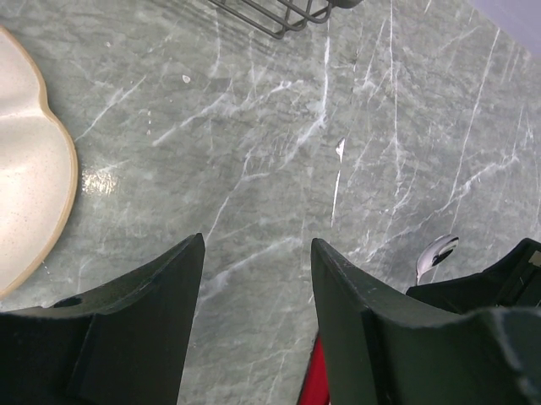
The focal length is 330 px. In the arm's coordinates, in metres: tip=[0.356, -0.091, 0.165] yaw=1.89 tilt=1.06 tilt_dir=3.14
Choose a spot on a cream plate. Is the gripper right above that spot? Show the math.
Cream plate: pixel (25, 194)
Going straight down, the gripper lands at: (176, 238)
Gap right in the image ≈ -0.106 m
Gap up in the image ≈ 0.029 m
Image right, in the arm's axes = (cos(yaw), sin(yaw)) = (cos(1.89), sin(1.89)) = (-0.314, 0.949)
Image up, in the arm's axes = (-sin(yaw), cos(yaw)) = (-0.949, -0.314)
Move = gap right · image right + gap up · image up = -0.106 · (-0.314, 0.949) + 0.029 · (-0.949, -0.314) = (0.006, -0.110) m
Target = tip + move = (0.356, -0.091) + (0.006, -0.110) = (0.362, -0.201) m
Distance to move = √(0.006² + (-0.110)²) = 0.110 m
Lined up (within 0.02 m)? 0.110 ≥ 0.02, so no
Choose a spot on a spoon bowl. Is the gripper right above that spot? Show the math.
Spoon bowl: pixel (435, 250)
Going straight down, the gripper lands at: (176, 238)
Gap right in the image ≈ 0.230 m
Gap up in the image ≈ -0.010 m
Image right, in the arm's axes = (cos(yaw), sin(yaw)) = (cos(1.89), sin(1.89)) = (-0.314, 0.949)
Image up, in the arm's axes = (-sin(yaw), cos(yaw)) = (-0.949, -0.314)
Move = gap right · image right + gap up · image up = 0.230 · (-0.314, 0.949) + (-0.010) · (-0.949, -0.314) = (-0.063, 0.221) m
Target = tip + move = (0.356, -0.091) + (-0.063, 0.221) = (0.293, 0.130) m
Distance to move = √((-0.063)² + 0.221²) = 0.230 m
Lined up (within 0.02 m)? 0.230 ≥ 0.02, so no
